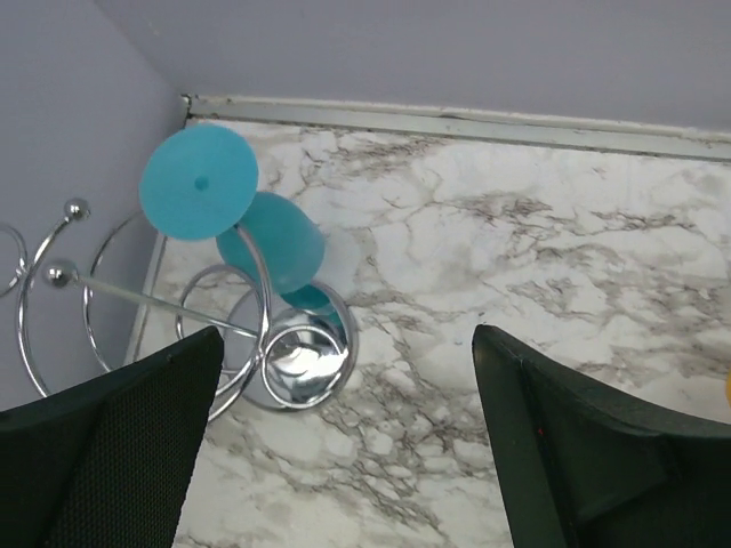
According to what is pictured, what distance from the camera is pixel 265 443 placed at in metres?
0.47

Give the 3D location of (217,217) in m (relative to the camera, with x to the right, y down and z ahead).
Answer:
(-0.089, -0.037, 0.263)

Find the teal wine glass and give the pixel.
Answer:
(272,242)

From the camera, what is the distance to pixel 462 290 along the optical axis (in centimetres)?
47.7

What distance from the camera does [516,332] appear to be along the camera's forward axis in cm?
46.0

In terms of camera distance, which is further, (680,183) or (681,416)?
(680,183)

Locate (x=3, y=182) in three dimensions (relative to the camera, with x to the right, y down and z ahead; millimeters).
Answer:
(-313, -84, 379)

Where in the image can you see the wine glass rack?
[291,383]

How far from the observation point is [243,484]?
46.5 cm

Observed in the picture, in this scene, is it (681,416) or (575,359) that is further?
(575,359)

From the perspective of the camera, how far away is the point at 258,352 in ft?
0.82

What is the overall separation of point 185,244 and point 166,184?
27.8 cm

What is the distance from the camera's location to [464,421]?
449 mm

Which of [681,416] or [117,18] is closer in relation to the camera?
[681,416]

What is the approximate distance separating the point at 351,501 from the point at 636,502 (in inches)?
17.08

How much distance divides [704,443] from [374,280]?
0.44m

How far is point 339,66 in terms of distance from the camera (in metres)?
0.49

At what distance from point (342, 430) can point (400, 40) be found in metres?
0.40

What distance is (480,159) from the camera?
0.51m
